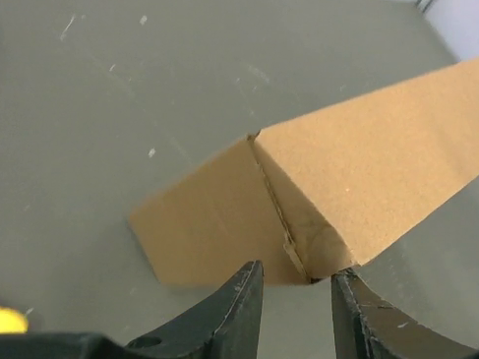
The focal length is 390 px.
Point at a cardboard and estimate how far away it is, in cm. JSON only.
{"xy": [308, 197], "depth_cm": 13.6}
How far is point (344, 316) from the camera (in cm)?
10.0
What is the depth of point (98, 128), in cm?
33.6
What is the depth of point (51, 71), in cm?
34.6
